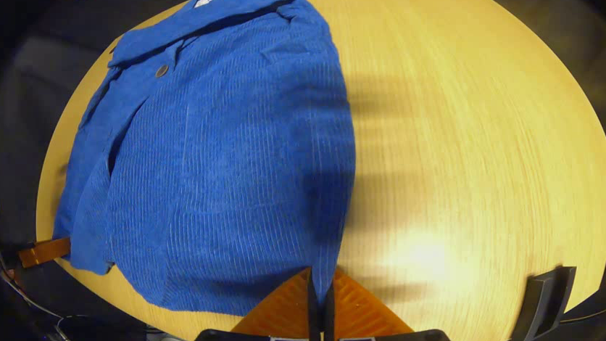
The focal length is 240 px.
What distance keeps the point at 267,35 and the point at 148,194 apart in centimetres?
20.8

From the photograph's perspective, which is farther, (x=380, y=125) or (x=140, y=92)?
(x=140, y=92)

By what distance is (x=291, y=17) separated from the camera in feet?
0.69

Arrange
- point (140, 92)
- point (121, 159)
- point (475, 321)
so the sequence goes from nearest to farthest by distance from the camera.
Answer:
point (475, 321) → point (121, 159) → point (140, 92)

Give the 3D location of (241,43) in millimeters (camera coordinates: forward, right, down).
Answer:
(207, -68, -154)

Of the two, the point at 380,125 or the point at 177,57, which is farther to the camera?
the point at 177,57

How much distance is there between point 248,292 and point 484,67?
304 millimetres

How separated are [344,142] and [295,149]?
0.106ft

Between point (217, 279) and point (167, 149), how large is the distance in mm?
127

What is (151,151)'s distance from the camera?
177 mm

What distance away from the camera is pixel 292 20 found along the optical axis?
0.21 metres

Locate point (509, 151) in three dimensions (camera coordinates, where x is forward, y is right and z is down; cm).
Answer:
(12.5, 15.6, -2.1)

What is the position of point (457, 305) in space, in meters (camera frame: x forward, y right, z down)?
(0.099, 0.098, 0.096)

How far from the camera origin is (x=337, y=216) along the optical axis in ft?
0.44

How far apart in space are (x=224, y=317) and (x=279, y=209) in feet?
0.35

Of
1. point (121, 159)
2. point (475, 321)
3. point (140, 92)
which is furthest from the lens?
point (140, 92)

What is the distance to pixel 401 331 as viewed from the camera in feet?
0.22

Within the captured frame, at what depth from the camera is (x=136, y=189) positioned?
16.5 centimetres

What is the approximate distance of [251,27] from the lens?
0.22 metres

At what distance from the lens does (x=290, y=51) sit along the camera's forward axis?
0.608 ft

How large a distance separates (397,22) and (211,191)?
10.75 inches

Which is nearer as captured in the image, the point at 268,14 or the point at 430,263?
the point at 430,263

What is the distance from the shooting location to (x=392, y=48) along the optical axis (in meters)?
0.18
